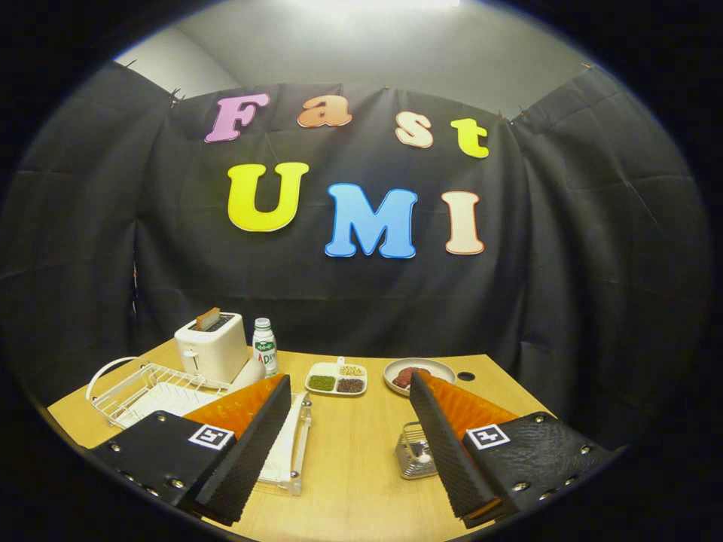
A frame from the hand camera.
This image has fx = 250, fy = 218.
- the surface at [528, 158] or the small metal basket @ [415, 450] farther away: The surface at [528, 158].
- viewer distance to the surface at [178, 398]: 0.338 m.
- the surface at [363, 433] range from camera: 0.358 m.
